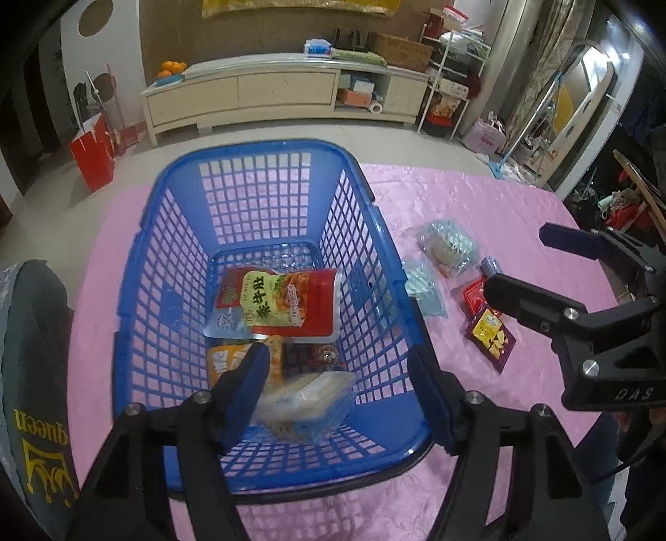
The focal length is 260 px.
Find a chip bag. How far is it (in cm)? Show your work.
Location: (257, 303)
Edge pixels: (271, 334), (273, 271)
Size in the image = √((273 - 271)² + (334 - 271)²) = 63 px
True size ≈ 5.5 cm
Distance = focal length · true size / size in the image = 260 · 5.5 / 63 = 22.7 cm
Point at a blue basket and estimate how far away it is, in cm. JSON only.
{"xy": [287, 205], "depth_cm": 25.8}
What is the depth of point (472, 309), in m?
0.276
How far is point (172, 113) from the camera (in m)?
0.948
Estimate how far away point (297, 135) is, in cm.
118.7
